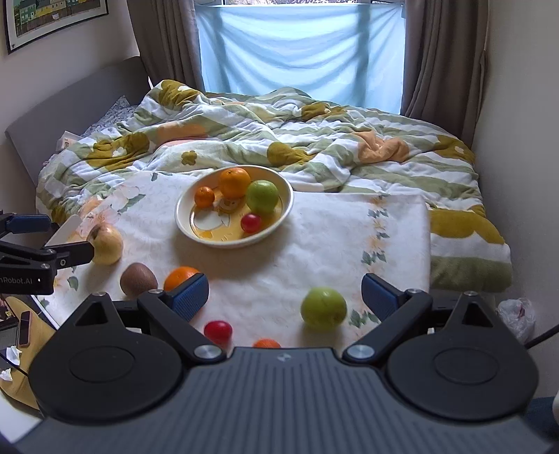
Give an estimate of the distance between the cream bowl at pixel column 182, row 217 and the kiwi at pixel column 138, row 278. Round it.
13 cm.
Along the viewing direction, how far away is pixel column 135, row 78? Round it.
137 cm.
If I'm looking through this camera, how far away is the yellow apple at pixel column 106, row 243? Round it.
33 cm.
